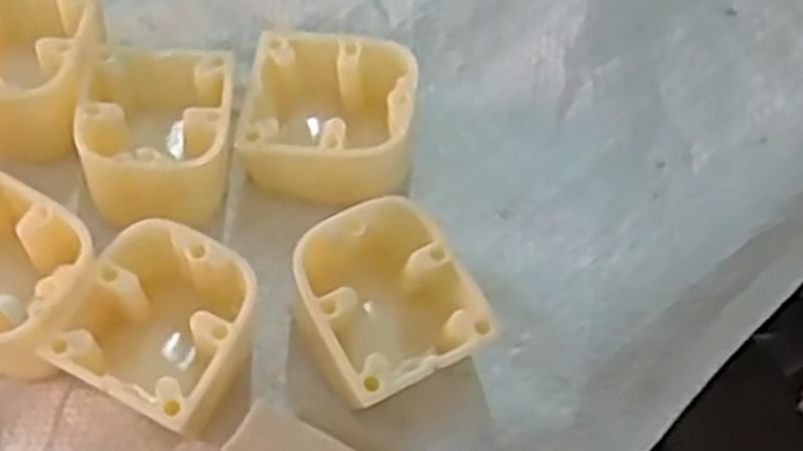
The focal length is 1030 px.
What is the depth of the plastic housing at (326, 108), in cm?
35.2
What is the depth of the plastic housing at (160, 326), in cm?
31.5
